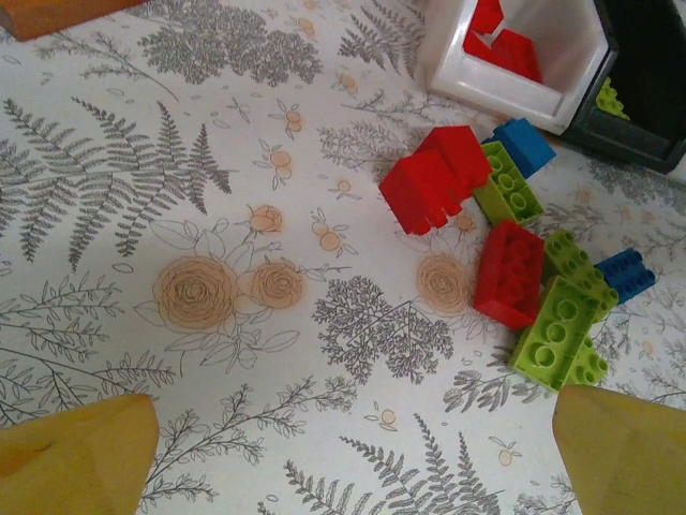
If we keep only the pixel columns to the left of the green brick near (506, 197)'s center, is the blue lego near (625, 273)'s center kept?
No

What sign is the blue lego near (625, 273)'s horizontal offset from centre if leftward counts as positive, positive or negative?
Negative

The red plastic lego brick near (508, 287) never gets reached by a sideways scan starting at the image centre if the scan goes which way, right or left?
Left

